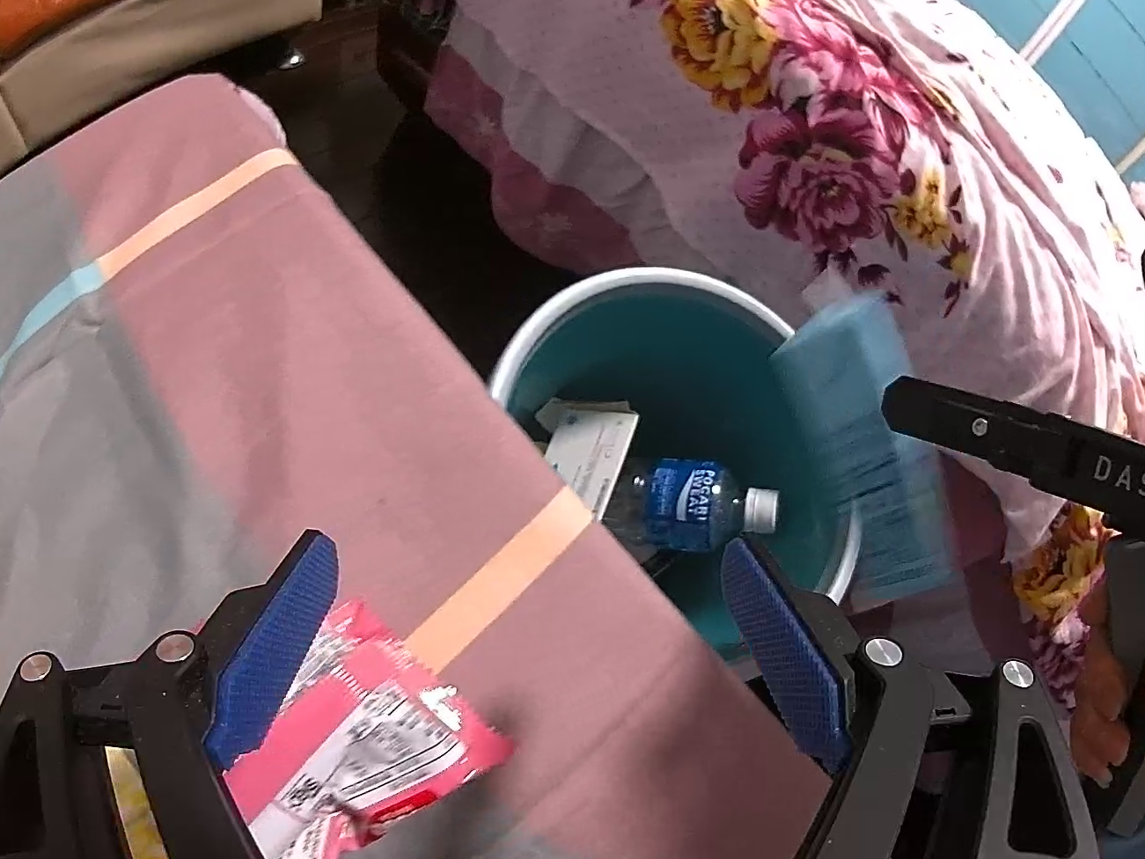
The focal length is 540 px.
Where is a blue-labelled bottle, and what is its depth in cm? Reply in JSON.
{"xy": [696, 503], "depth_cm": 33.6}
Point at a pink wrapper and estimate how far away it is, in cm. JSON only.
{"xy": [366, 759], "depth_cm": 11.7}
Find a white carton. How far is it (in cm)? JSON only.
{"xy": [595, 446], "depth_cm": 36.3}
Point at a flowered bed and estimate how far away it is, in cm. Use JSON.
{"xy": [806, 116], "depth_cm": 29.2}
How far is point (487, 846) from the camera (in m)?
0.134
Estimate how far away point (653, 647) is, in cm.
17.4
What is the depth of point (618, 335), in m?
0.337
